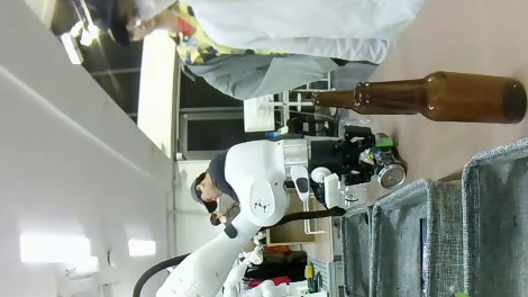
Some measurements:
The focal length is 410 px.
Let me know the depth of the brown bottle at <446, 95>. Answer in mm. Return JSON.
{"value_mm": 399}
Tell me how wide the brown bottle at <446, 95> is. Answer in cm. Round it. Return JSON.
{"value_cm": 5}
